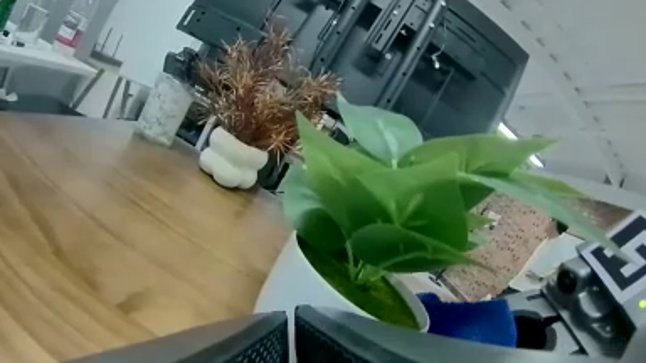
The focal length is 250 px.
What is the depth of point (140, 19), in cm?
169.4
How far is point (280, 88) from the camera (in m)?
0.38
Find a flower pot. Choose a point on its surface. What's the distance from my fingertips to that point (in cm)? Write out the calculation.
Where the fingertips would meet: pixel (309, 305), depth ≈ 11.0 cm
Flower pot: pixel (231, 163), depth ≈ 41.4 cm
Ahead = object depth − fingertip depth = 41.4 − 11.0 = 30.4 cm
Right of the fingertips ≈ -10.8 cm
Down from the fingertips ≈ -9.6 cm
Straight-line distance = √(ahead² + right² + down²) = √(30.4² + (-10.8)² + (-9.6)²) = 33.7 cm
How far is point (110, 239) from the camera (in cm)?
16.6
